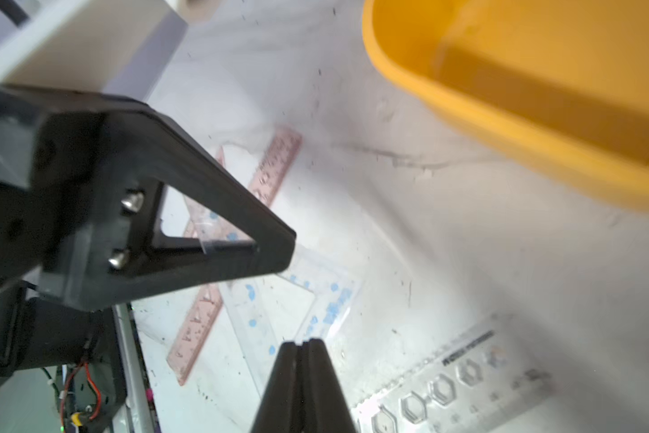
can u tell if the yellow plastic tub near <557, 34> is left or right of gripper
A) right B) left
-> A) right
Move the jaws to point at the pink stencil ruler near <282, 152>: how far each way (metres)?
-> Left by 0.016 m; up by 0.000 m.
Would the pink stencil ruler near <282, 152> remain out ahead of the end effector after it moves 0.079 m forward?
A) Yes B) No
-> A) Yes
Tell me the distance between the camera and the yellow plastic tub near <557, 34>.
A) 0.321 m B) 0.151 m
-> B) 0.151 m
